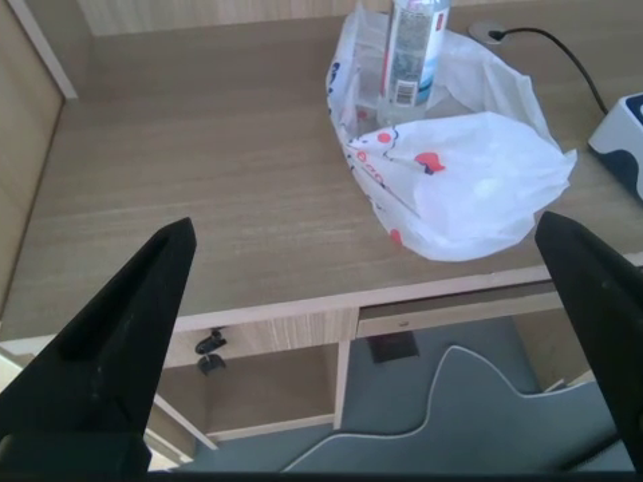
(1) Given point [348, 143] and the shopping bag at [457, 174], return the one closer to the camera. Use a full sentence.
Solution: Measured from the camera, the closer of point [348, 143] and the shopping bag at [457, 174] is the shopping bag at [457, 174].
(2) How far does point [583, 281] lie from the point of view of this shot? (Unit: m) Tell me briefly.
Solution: In camera coordinates, point [583, 281] has a depth of 0.103m.
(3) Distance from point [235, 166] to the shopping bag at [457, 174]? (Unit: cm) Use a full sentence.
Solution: The straight-line distance between the shopping bag at [457, 174] and point [235, 166] is 24.7cm.
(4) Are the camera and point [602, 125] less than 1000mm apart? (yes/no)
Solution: Yes.
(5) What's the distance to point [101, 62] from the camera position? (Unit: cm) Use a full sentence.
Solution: Relative to the camera, point [101, 62] sits at a depth of 59.9cm.
